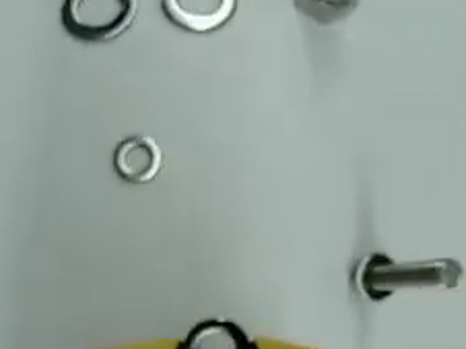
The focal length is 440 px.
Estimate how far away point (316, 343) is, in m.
0.159
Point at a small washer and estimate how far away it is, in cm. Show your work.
Location: (194, 21)
Endpoints: (163, 1), (236, 1)
Apparent size = 236 - 163 = 73 px
Real size ~ 3.4 cm
Distance from the camera = focal length * real size / apparent size = 440 * 3.4 / 73 = 20.5 cm
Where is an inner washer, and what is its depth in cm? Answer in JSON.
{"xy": [130, 145], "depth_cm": 17.6}
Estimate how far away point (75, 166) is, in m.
0.172
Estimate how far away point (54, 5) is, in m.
0.194
